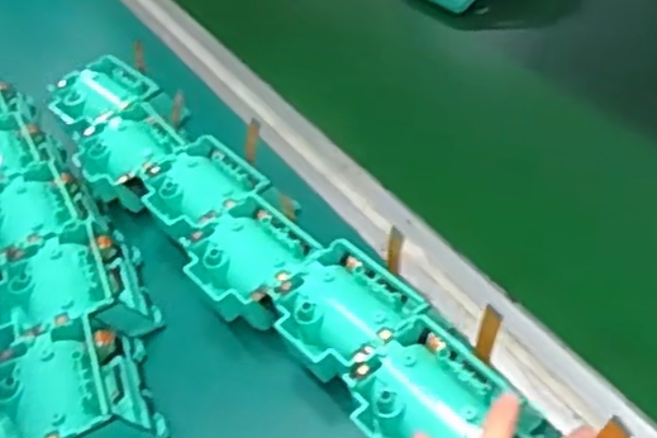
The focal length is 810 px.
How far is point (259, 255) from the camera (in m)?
0.469
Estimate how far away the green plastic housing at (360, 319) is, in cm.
45.4
